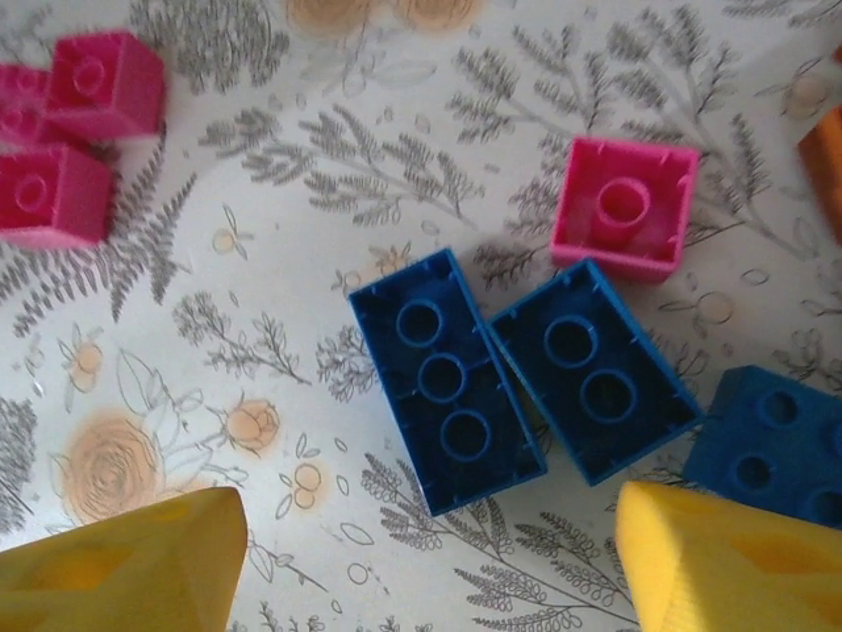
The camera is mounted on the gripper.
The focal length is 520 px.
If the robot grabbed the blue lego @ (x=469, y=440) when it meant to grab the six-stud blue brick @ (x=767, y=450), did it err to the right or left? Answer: left
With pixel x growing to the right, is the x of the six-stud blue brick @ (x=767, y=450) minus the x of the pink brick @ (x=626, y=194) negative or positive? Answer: positive
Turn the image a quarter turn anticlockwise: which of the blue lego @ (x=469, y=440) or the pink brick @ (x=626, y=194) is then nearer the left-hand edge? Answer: the pink brick
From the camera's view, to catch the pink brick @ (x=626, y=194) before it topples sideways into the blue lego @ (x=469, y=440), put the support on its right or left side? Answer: left
